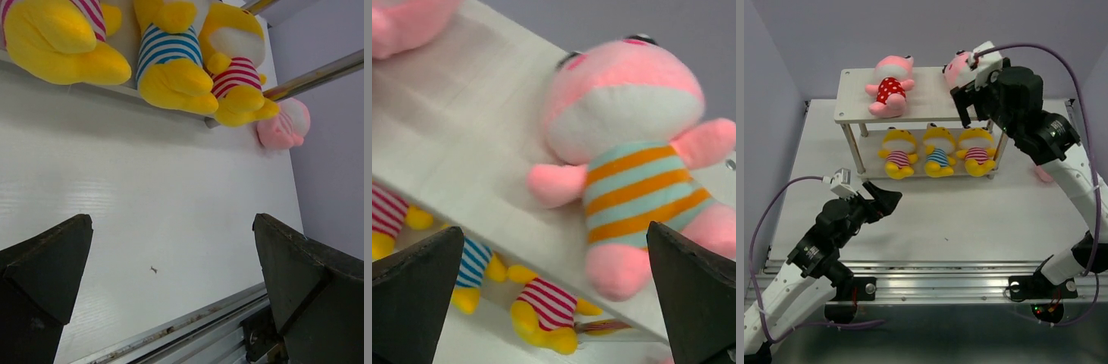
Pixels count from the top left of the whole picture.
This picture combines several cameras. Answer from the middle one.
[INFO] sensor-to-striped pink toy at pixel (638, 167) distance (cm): 19.6
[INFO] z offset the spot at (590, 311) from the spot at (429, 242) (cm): 32.0
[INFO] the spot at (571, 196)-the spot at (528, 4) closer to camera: spot at (571, 196)
